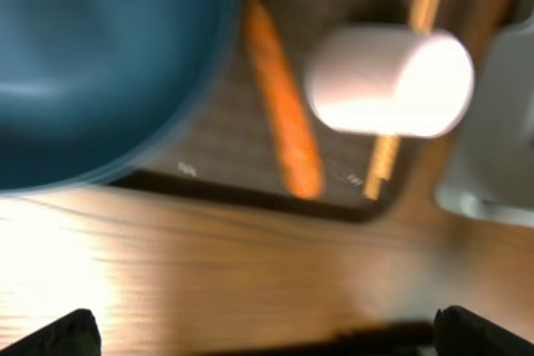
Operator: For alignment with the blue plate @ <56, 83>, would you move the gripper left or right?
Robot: Left for the blue plate @ <56, 83>.
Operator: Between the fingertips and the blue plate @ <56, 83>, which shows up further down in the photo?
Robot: The fingertips are further down in the photo.
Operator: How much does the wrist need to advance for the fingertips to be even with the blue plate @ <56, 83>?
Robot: 4.9 in forward.
